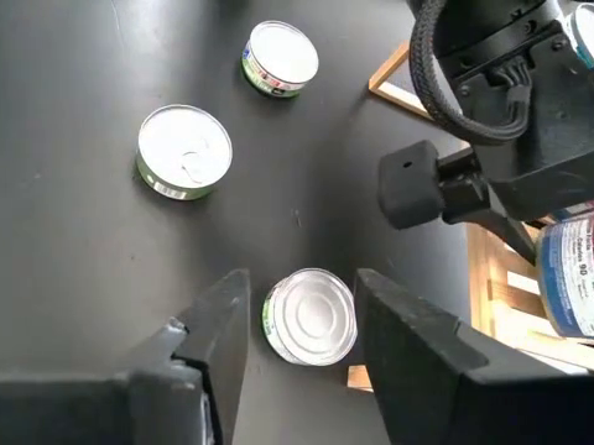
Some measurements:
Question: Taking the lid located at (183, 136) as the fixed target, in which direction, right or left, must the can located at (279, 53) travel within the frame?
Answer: left

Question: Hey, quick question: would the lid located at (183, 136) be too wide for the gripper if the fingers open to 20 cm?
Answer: nope

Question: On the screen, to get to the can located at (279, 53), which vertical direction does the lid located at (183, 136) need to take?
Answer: up

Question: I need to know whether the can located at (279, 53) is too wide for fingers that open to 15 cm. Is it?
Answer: nope

